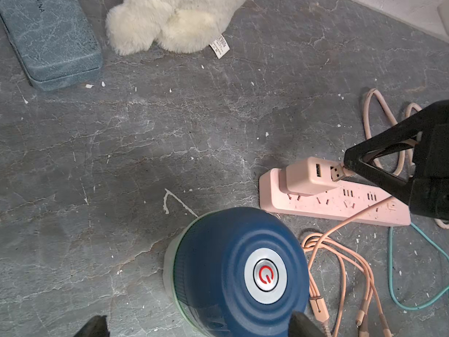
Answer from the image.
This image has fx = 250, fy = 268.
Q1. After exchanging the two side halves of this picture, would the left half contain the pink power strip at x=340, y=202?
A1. yes

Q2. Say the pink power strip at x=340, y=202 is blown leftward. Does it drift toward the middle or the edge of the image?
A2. the middle

